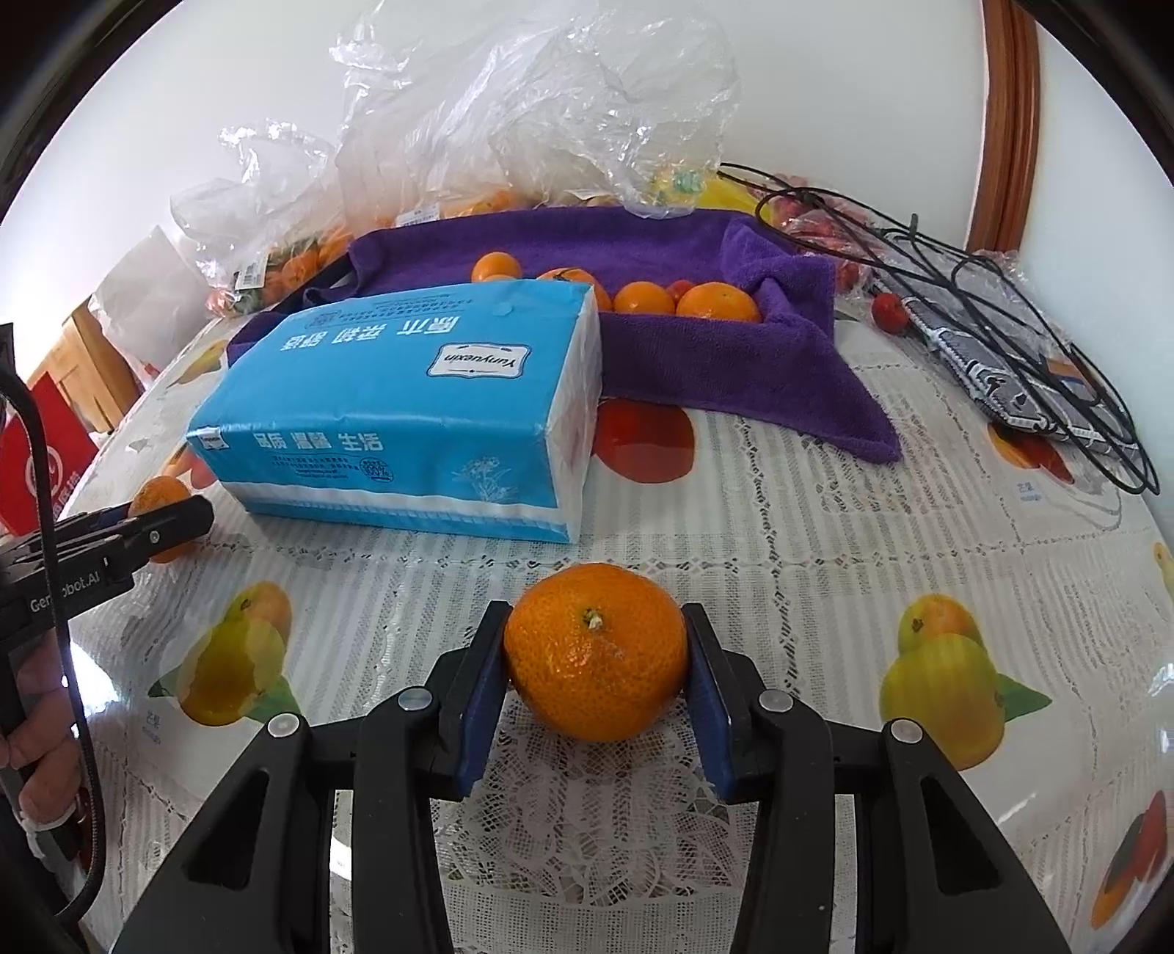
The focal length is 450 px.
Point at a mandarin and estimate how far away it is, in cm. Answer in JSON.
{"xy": [596, 647], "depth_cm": 8.9}
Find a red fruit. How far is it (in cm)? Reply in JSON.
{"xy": [890, 316], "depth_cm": 23.3}
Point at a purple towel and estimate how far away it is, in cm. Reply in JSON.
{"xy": [780, 369], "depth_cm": 16.6}
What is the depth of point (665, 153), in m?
0.271
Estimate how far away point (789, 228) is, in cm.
28.4
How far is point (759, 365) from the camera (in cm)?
16.8
